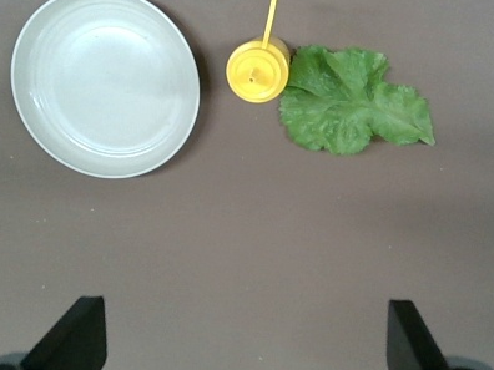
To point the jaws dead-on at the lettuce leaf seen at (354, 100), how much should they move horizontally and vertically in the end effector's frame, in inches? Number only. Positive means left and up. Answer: [-3.5, 2.2]
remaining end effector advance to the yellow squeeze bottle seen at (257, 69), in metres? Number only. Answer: 0.204
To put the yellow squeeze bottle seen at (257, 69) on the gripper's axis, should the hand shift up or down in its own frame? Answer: up
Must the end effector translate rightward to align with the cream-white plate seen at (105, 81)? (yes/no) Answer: No.
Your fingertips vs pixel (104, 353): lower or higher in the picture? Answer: Higher.
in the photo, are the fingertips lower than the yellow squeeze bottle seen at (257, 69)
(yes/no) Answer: Yes.
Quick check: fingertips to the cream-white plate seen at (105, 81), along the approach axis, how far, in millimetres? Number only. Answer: 363
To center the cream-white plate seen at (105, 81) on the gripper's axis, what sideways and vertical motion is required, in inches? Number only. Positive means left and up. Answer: [6.9, 3.0]
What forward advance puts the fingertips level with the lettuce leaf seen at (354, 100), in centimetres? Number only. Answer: 34.5
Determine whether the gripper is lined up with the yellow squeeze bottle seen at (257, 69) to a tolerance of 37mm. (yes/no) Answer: No.
